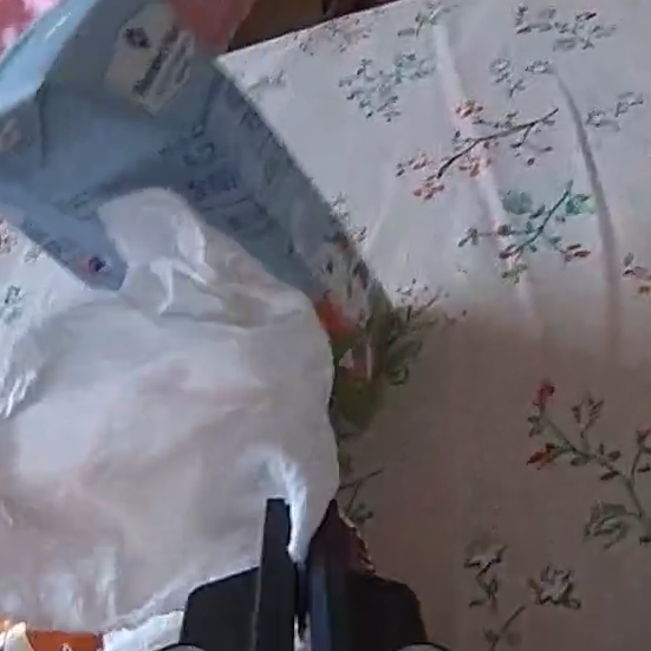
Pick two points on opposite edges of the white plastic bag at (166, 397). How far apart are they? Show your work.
True span ≈ 8.5 cm
Edges: (132, 623), (195, 215)
Apparent span = sqrt((195 - 132)^2 + (623 - 215)^2) = 413 px
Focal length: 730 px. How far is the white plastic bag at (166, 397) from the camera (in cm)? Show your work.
Distance = focal length * true span / apparent span = 730 * 8.5 / 413 = 15.0 cm
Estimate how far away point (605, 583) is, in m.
0.144
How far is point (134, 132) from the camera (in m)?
0.146
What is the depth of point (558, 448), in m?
0.171
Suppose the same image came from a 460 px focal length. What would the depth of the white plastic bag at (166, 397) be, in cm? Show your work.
Distance = focal length * true span / apparent span = 460 * 8.5 / 413 = 9.5 cm
